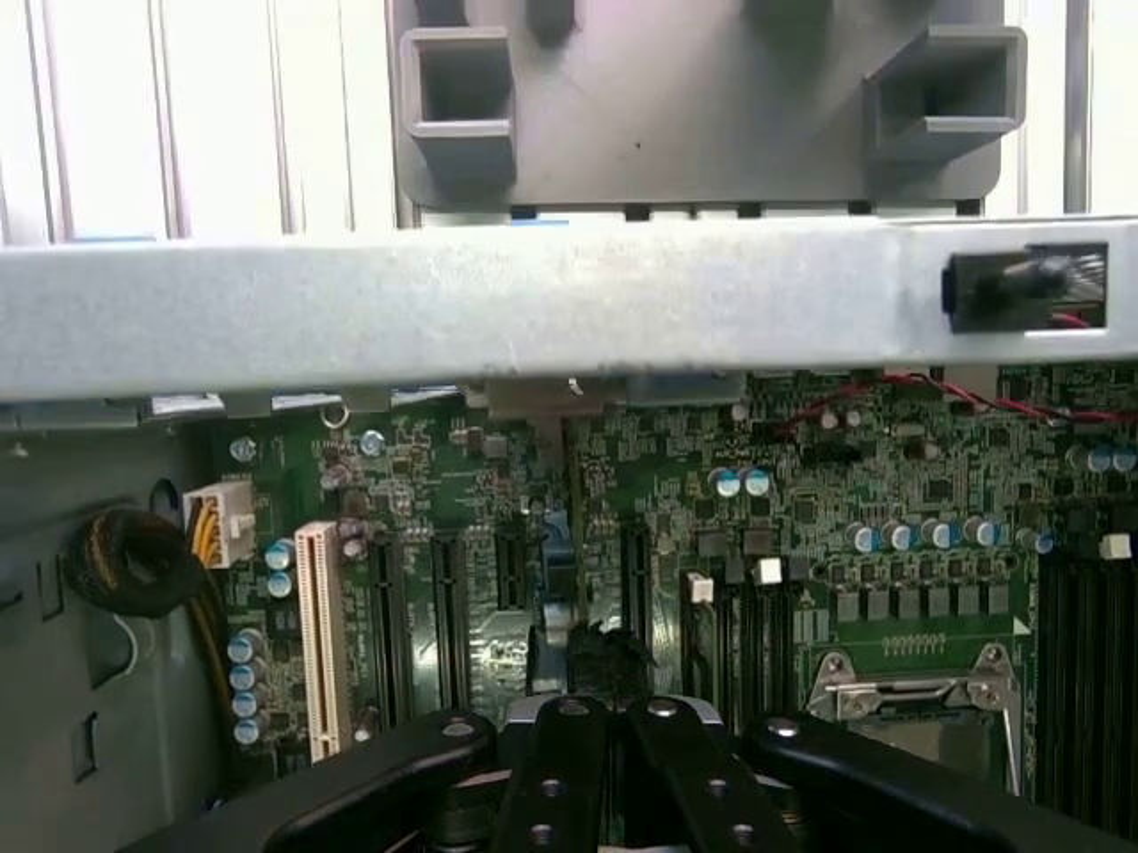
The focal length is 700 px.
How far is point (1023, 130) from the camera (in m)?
0.249
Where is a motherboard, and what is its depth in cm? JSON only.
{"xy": [836, 542], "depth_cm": 23.4}
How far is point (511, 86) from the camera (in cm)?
21.8
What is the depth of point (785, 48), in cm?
23.8
